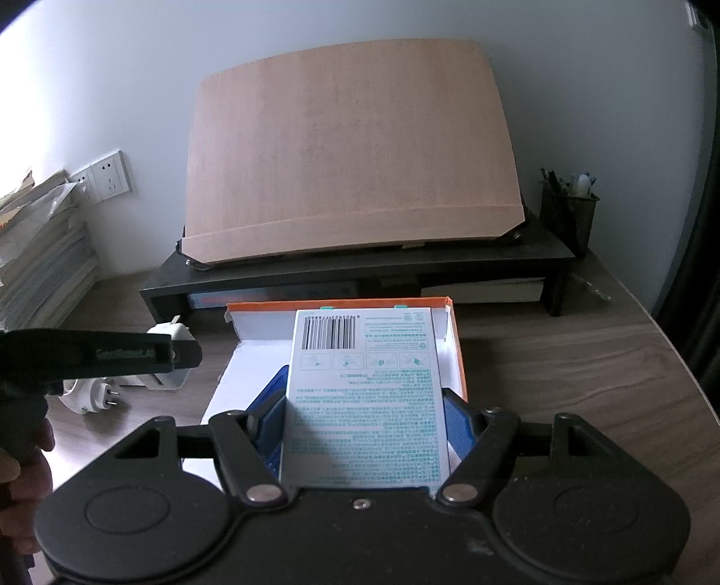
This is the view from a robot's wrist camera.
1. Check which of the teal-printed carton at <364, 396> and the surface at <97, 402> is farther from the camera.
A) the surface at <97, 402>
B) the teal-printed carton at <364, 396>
A)
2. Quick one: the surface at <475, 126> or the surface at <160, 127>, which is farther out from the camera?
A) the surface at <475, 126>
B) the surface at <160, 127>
B)
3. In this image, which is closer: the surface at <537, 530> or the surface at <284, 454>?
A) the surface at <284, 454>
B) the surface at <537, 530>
B)
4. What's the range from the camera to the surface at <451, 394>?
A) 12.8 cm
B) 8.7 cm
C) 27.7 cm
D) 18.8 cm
A)
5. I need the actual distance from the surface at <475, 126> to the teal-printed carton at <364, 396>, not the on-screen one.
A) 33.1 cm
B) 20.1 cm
A)
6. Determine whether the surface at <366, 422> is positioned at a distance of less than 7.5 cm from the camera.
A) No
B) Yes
A)
